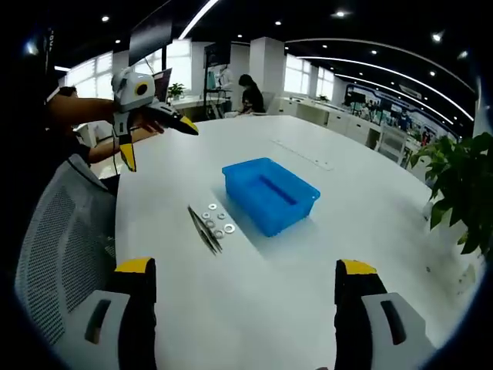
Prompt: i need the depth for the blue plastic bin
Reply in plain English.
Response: The blue plastic bin sits about 33.8 centimeters away.

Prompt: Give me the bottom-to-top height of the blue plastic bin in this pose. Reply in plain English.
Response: Its top is 5.3 centimeters up.

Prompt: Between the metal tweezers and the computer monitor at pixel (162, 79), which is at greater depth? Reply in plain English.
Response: The computer monitor, I'd say.

